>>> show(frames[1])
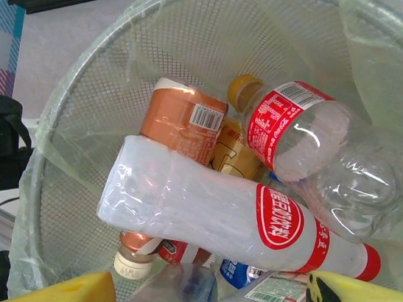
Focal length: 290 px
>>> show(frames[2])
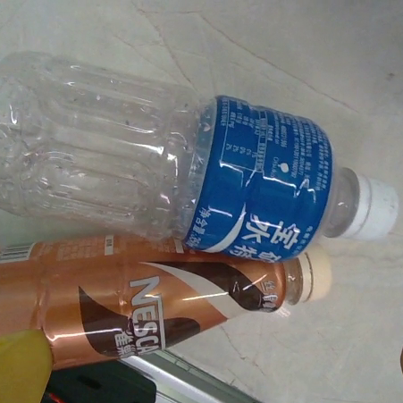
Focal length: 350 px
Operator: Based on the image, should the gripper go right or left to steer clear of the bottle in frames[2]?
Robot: right
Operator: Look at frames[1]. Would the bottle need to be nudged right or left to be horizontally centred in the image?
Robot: left
